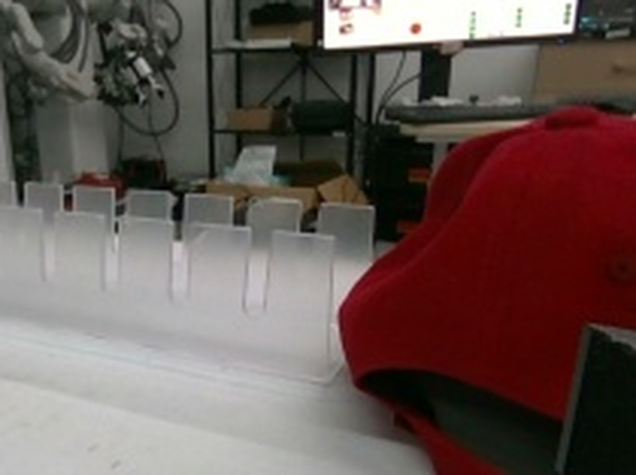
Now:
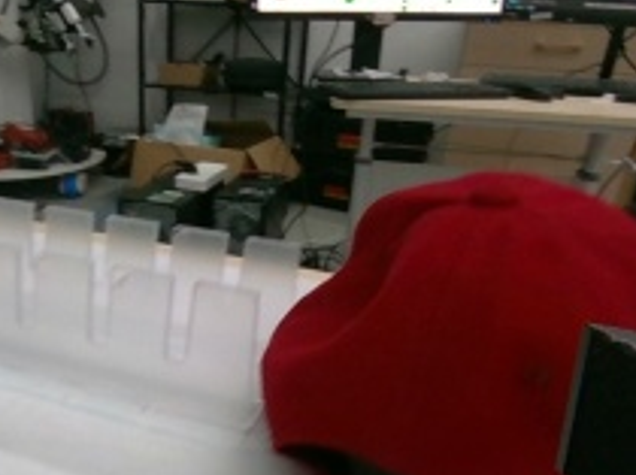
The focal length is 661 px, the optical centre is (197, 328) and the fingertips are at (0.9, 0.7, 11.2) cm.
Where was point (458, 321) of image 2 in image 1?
[539, 224]
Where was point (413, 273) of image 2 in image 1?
[489, 190]
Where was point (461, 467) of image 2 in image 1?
[550, 369]
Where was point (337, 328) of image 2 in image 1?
[414, 253]
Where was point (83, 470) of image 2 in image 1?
[165, 415]
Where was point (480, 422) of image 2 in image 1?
[566, 321]
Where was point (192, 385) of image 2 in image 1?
[269, 347]
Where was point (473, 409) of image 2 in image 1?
[559, 309]
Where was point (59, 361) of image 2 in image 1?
[140, 329]
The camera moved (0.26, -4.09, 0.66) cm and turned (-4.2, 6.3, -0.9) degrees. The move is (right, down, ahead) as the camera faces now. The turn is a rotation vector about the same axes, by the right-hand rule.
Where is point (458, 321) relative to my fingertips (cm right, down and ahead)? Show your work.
Same point in image 1: (539, 224)
Lens distortion: small
Corrected for the turn = (539, 224) rotated by (4.2, -6.3, 0.9) degrees = (457, 185)
Disparity in y = 185 − 321 = -136 px
Pixels from centre = 185 − 328 = -143 px
Depth = (focal length × move down − pixels from centre × move ahead) / disparity = (661 × (-4.09) − (-143) × 0.66) / (-136) = (-2703.49 − (-94.38)) / (-136) = -2609.11 / (-136) = 19.2 cm
Right of the camera = (x − centre x) × depth / focal length = (458 − 197) × 19.2 / 661 = 7.6 cm
Down from the camera = (y − centre y) × depth / focal length = (321 − 328) × 19.2 / 661 = -0.2 cm
From the fingertips = (right, down, depth) − fingertips = (7.6, -0.2, 19.2) − (0.9, 0.7, 11.2) = (6.7, -0.9, 8.0) cm
Would the fingertips close on that exact spot? no
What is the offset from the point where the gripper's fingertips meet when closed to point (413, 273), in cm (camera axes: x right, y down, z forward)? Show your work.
Same point in image 1: (489, 190)
Lens distortion: small
Corrected for the turn = (489, 190) rotated by (4.2, -6.3, 0.9) degrees = (412, 149)
Disparity in y = 149 − 273 = -124 px
Pixels from centre = 149 − 328 = -179 px
Depth = (focal length × move down − pixels from centre × move ahead) / disparity = (661 × (-4.09) − (-179) × 0.66) / (-124) = (-2703.49 − (-118.14)) / (-124) = -2585.35 / (-124) = 20.8 cm
Right of the camera = (x − centre x) × depth / focal length = (413 − 197) × 20.8 / 661 = 6.8 cm
Down from the camera = (y − centre y) × depth / focal length = (273 − 328) × 20.8 / 661 = -1.7 cm
From the fingertips = (right, down, depth) − fingertips = (6.8, -1.7, 20.8) − (0.9, 0.7, 11.2) = (5.9, -2.4, 9.6) cm
Would the fingertips close on that exact spot? no
